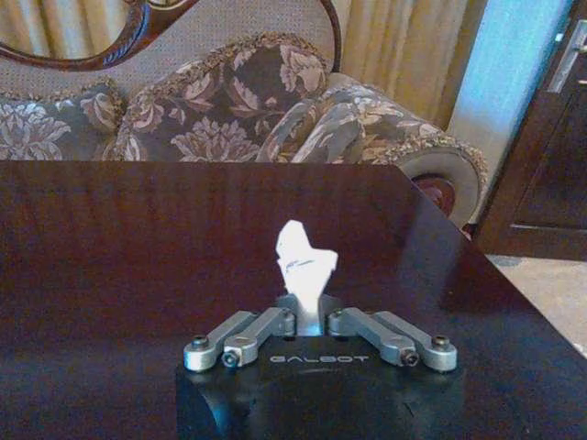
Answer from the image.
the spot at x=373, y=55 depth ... 2074 millimetres
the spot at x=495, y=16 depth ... 1585 millimetres
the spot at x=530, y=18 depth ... 1400 millimetres
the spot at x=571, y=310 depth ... 1446 millimetres
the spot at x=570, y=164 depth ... 1492 millimetres
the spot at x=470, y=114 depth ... 1755 millimetres
